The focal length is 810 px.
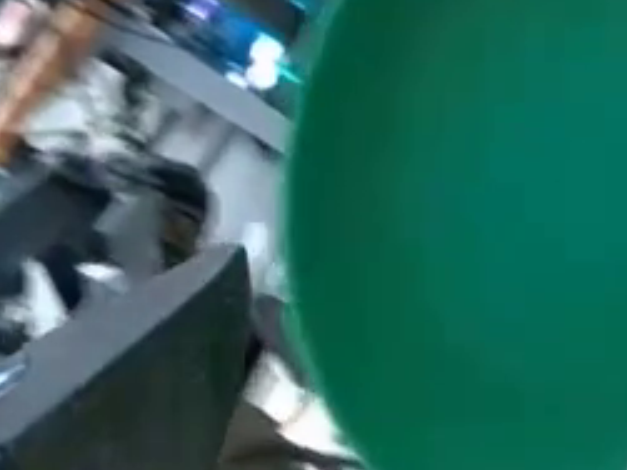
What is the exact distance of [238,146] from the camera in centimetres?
278.1

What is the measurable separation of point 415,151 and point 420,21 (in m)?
0.034

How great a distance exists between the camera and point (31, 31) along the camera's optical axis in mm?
1788

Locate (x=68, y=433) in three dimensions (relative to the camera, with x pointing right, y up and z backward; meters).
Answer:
(-0.019, -0.016, -0.070)

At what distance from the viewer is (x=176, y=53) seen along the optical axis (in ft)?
6.173

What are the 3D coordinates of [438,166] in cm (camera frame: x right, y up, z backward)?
(3.4, 1.9, -21.6)

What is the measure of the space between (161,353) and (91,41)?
1.790 metres

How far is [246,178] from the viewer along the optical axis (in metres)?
2.623

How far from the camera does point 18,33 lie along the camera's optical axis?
1821 mm

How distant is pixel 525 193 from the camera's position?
0.719 ft

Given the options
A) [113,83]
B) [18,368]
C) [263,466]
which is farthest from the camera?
[113,83]

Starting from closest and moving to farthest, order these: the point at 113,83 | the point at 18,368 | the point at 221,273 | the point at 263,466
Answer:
1. the point at 18,368
2. the point at 221,273
3. the point at 263,466
4. the point at 113,83

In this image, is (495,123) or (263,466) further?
(263,466)

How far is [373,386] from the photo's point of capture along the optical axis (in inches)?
8.97

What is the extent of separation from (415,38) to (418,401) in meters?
0.100

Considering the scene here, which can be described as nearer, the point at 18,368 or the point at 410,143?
the point at 18,368

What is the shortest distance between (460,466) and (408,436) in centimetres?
1.8

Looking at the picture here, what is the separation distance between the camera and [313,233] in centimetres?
21.6

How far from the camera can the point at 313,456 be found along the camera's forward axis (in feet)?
1.531

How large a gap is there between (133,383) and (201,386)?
0.64 inches

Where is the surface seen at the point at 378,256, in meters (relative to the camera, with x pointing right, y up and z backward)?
(0.018, -0.005, -0.221)

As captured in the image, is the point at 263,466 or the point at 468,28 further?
the point at 263,466
